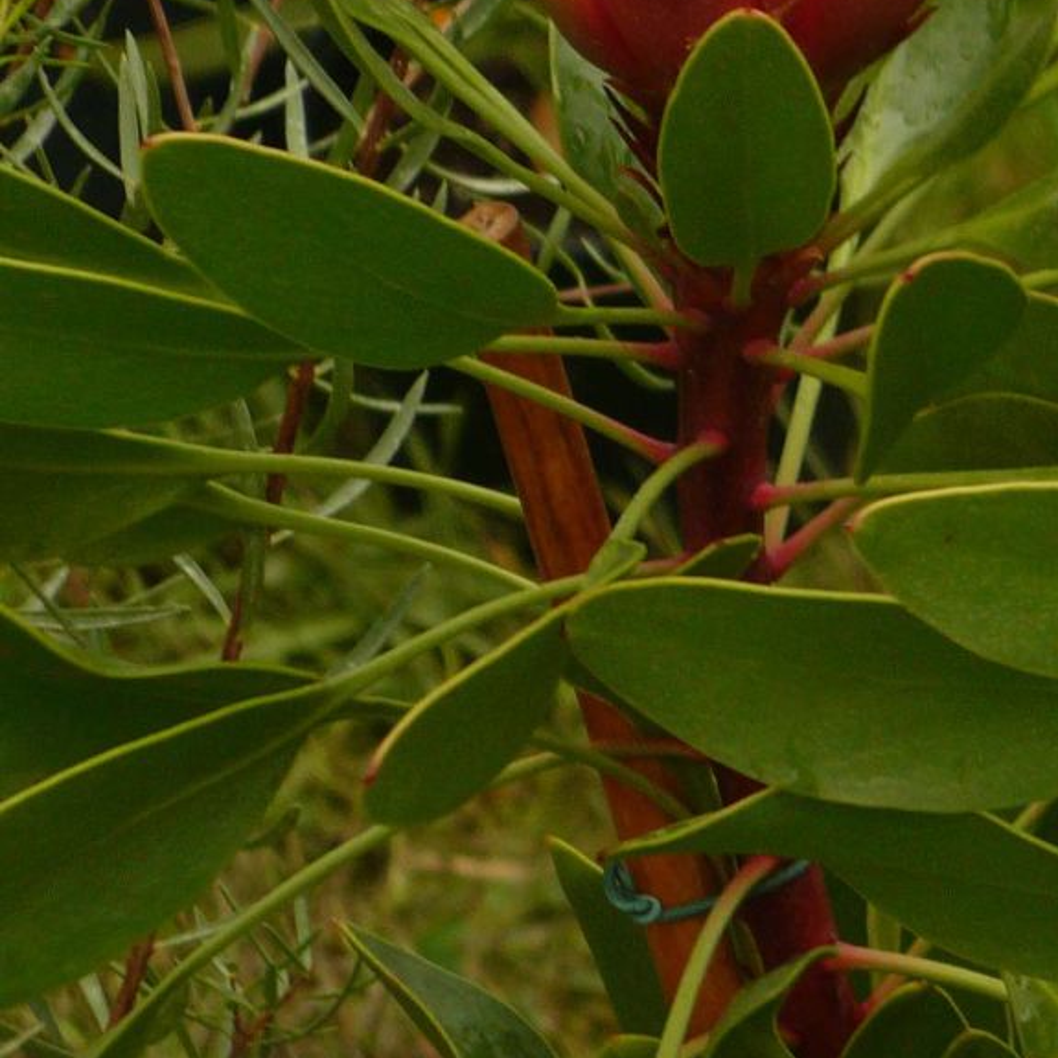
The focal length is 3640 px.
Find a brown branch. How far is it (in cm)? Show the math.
Pixel: (569, 551)
Opposite edges: (481, 212), (701, 1029)
Span in the image = √((701 − 481)² + (1029 − 212)²) = 846 px
Actual span ≈ 16.5 cm
Depth = focal length × actual span ÷ span in the image = 3640 × 16.5 ÷ 846 = 71.0 cm
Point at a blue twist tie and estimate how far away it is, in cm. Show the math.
Pixel: (687, 909)
Opposite edges: (609, 900), (810, 867)
Span in the image = √((810 − 609)² + (900 − 867)²) = 204 px
Actual span ≈ 3.9 cm
Depth = focal length × actual span ÷ span in the image = 3640 × 3.9 ÷ 204 = 69.6 cm
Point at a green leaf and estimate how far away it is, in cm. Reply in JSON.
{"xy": [856, 722], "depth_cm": 59.9}
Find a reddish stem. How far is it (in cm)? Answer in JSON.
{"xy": [733, 514], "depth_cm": 69.3}
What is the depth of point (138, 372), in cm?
62.1
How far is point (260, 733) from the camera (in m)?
0.638
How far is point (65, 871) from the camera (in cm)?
60.2
